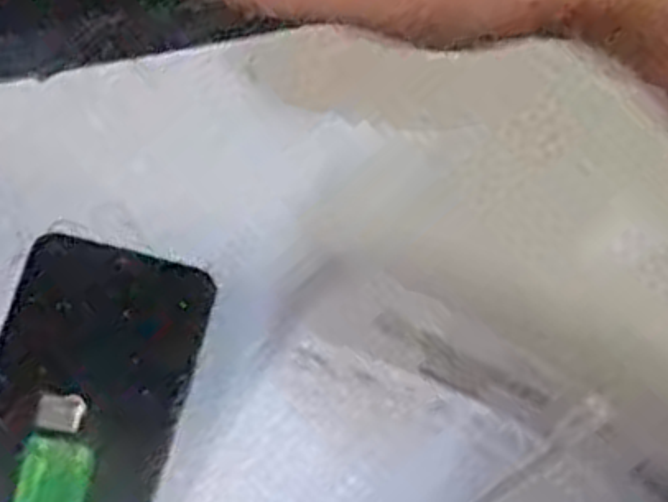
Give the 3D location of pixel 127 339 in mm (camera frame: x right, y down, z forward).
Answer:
(-79, 34, 467)

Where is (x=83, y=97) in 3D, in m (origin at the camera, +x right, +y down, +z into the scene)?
(-0.105, -0.064, 0.509)

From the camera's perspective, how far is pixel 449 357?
0.317 meters

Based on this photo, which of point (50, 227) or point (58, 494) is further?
point (50, 227)

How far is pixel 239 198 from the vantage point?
492mm

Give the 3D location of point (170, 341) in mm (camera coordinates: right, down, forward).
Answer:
(-63, 35, 467)

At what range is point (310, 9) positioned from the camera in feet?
1.087

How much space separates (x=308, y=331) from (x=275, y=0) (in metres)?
0.102

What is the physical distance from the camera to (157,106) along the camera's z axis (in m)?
0.504

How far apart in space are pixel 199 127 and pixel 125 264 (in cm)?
6.6

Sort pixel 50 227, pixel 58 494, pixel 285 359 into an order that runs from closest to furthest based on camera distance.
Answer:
pixel 285 359 < pixel 58 494 < pixel 50 227

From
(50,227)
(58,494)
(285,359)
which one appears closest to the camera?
(285,359)

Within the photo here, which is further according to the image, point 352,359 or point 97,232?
point 97,232

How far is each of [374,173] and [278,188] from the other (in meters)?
0.038

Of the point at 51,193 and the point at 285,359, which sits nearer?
the point at 285,359

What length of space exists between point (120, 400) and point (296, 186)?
11.1 centimetres

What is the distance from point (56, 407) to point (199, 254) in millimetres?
87

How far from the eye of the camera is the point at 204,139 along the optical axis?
50.0 centimetres

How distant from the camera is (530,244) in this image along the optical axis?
49.8 cm

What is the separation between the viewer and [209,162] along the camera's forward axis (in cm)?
49.7

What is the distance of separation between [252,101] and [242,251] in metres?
0.067

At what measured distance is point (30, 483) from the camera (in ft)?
1.399

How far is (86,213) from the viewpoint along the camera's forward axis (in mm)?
488
